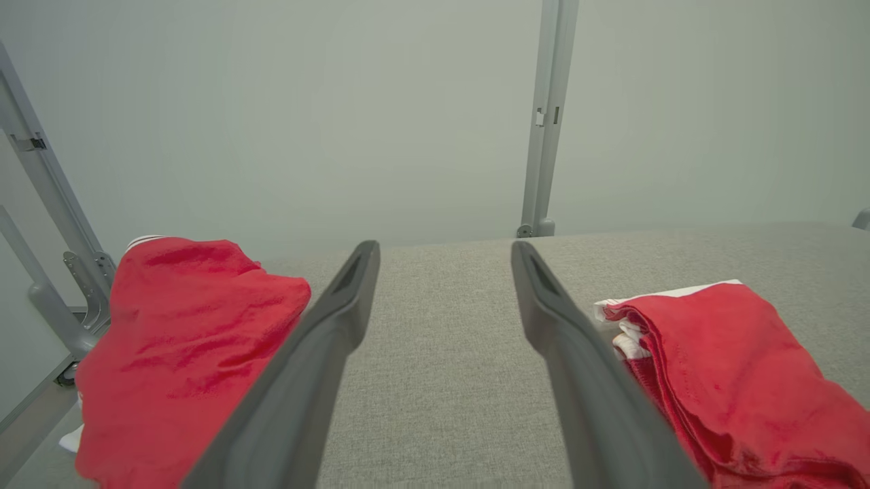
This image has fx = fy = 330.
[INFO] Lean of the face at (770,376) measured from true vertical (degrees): 89 degrees
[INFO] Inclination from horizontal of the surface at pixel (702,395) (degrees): 28 degrees
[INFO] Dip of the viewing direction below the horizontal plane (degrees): 30 degrees
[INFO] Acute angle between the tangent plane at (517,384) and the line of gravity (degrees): 90 degrees
